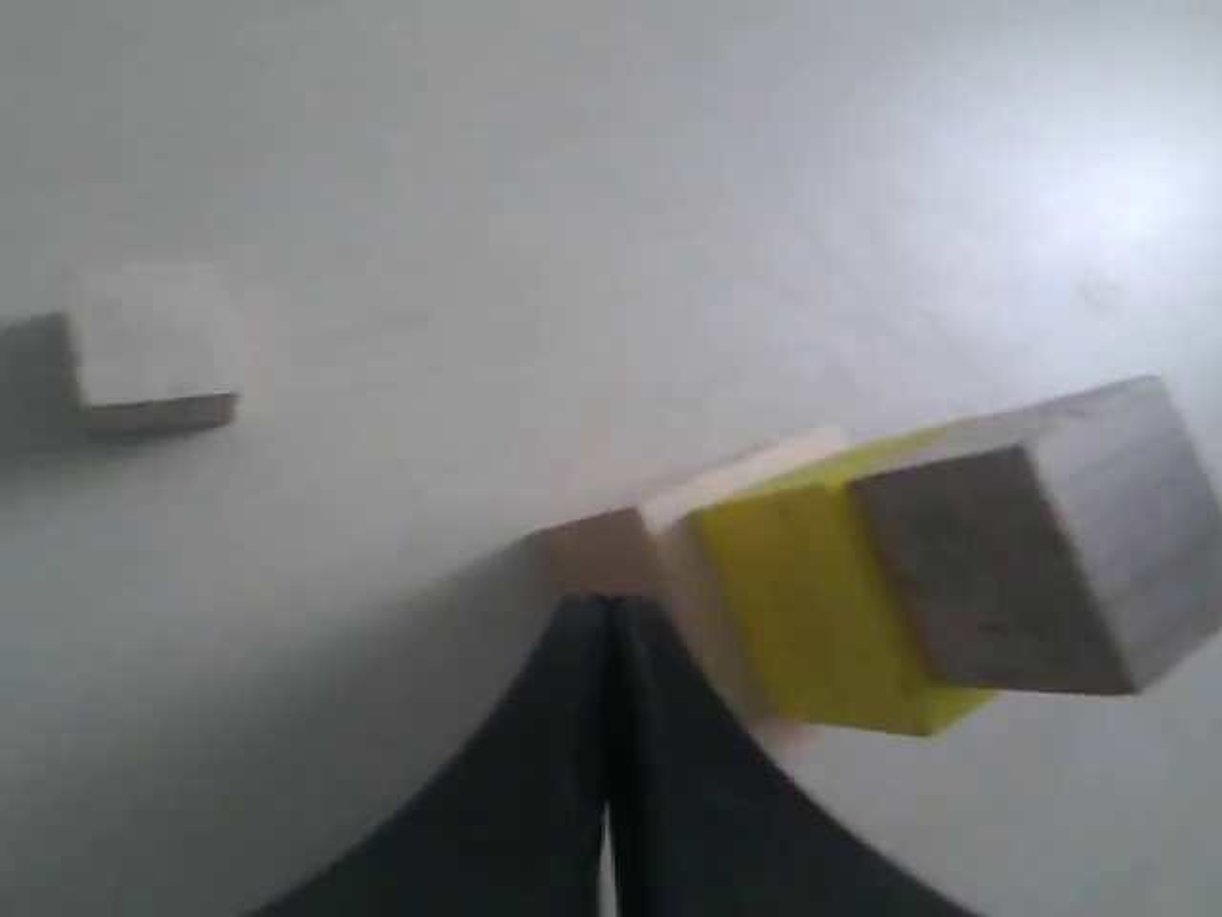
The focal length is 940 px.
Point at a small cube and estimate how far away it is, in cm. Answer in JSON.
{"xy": [155, 342], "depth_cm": 25.5}
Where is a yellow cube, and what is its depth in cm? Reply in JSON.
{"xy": [821, 616], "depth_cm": 22.9}
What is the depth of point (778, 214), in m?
0.413
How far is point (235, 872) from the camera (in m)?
0.271
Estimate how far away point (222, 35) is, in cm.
32.3
